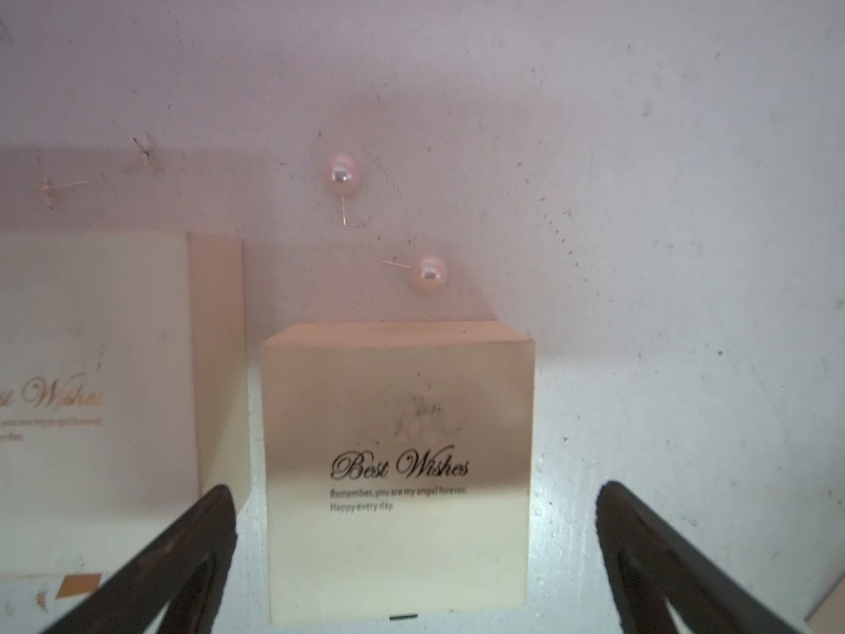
Measured at the fingertips, my distance to the larger cream box at (38, 376) is 10.6 centimeters.
From the viewpoint of this photo, the small cream drawer-style jewelry box at (398, 432) is 11.0 centimeters away.
The horizontal offset in the image from the tool tip to the small cream drawer-style jewelry box at (398, 432) is 0.4 centimeters to the left.
